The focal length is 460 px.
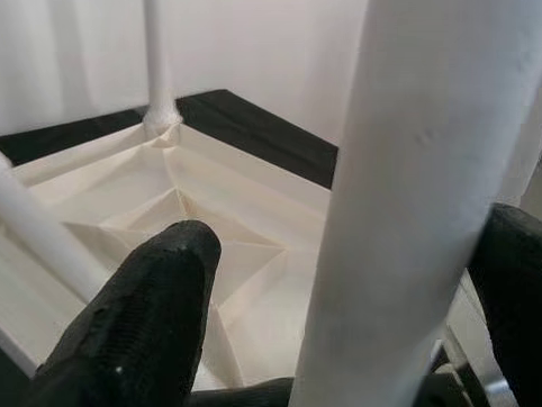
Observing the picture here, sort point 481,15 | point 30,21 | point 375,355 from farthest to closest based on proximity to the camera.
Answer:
point 30,21 > point 375,355 > point 481,15

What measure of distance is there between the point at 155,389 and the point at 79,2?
711 millimetres

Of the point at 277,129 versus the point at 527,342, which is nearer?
the point at 527,342

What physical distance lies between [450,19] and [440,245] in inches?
1.48

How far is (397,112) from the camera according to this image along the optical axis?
2.81 inches

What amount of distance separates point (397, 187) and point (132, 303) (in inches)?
1.79

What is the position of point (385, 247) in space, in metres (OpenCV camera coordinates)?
(0.020, 0.008, 0.080)

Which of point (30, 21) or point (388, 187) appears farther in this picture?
point (30, 21)

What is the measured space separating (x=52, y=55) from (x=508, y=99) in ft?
2.37

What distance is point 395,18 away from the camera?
0.07 m

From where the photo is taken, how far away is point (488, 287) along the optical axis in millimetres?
85

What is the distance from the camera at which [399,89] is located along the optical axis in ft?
0.23

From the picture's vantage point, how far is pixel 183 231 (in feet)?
0.32

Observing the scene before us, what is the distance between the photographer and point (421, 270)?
0.08 metres

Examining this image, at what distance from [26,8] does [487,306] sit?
0.70m

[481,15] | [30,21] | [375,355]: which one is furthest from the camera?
[30,21]

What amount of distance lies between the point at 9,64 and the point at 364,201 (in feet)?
2.29

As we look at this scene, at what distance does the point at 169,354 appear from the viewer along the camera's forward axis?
2.84 inches

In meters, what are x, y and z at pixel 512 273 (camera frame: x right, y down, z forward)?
(0.042, 0.012, 0.078)

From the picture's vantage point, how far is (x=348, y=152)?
82 mm

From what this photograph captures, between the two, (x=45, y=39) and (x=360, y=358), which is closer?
(x=360, y=358)

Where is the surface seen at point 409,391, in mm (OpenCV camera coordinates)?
(31, 42, 102)

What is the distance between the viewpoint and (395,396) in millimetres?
99
